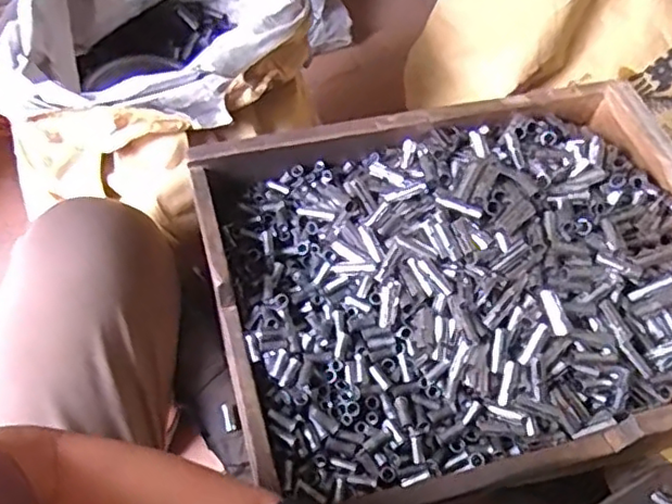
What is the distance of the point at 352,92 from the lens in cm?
133.9

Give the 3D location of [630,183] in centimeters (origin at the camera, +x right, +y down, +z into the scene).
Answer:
(26.7, -6.2, 59.5)

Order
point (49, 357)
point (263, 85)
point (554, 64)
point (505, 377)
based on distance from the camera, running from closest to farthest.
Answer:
point (49, 357) → point (505, 377) → point (263, 85) → point (554, 64)

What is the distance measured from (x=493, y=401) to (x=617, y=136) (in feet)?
0.996

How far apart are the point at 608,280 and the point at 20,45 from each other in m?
0.624

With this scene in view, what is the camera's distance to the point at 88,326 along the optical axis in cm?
50.2

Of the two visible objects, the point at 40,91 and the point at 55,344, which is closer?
the point at 55,344

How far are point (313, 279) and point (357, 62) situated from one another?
85.0 cm

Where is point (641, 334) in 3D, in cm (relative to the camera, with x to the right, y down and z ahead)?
(25.9, 7.0, 55.5)

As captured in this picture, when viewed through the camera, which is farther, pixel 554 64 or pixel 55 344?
pixel 554 64

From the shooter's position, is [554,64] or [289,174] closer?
[289,174]

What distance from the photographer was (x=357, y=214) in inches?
23.79

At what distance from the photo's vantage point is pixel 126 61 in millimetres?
862

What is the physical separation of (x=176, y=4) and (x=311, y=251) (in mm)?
469

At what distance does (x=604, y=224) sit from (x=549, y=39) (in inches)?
15.27

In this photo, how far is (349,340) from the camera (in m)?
0.559

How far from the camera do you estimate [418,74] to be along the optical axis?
3.344 feet

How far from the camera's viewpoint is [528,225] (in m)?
0.564

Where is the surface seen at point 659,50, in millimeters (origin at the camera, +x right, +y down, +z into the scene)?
(428, -267, 875)

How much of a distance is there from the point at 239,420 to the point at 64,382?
0.155 metres

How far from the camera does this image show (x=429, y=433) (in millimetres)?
524

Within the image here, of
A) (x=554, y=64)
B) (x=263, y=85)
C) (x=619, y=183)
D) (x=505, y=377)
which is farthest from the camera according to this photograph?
(x=554, y=64)

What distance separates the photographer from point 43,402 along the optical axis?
474mm
